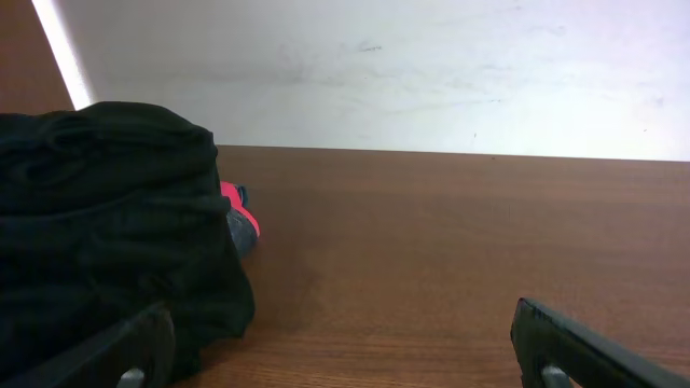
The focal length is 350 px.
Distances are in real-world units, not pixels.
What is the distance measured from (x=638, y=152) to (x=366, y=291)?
0.559m

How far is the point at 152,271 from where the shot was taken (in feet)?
0.697

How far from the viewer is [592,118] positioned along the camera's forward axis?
1.841 ft

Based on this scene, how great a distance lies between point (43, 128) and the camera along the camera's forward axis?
0.718ft

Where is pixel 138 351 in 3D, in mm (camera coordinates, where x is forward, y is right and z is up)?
(79, -47, -36)

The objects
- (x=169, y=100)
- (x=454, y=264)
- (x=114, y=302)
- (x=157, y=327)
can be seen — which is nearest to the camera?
(x=157, y=327)

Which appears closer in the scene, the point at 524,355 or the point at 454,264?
the point at 524,355

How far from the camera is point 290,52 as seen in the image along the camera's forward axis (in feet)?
1.836

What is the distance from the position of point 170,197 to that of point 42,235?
0.234ft

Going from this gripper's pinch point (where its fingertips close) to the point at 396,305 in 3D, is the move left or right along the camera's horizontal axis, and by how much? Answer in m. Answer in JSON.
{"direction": "right", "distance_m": 0.046}

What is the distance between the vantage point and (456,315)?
30.6 centimetres

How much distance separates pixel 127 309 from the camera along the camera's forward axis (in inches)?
7.97

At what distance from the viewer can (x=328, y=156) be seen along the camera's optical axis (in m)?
0.601

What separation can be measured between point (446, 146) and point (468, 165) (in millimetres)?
61

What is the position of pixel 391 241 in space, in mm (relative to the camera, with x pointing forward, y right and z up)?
(397, 52, -53)

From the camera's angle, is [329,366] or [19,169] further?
[329,366]

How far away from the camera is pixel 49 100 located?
22.62 inches

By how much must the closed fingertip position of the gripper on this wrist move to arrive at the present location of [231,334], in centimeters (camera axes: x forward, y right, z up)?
(14.4, -7.8, -6.2)

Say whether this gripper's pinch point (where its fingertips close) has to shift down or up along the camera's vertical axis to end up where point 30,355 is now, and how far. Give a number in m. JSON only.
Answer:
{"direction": "down", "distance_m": 0.050}

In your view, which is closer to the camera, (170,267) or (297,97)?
(170,267)

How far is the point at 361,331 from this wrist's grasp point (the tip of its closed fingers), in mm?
212

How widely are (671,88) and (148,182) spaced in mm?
712

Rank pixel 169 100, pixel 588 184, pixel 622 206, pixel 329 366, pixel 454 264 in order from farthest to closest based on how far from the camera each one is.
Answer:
pixel 169 100 → pixel 588 184 → pixel 622 206 → pixel 454 264 → pixel 329 366

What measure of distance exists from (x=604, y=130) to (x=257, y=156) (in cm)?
58.0

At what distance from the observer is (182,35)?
0.561 m

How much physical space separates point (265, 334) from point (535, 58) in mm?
535

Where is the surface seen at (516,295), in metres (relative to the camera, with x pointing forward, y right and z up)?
(0.324, 0.159, -0.094)
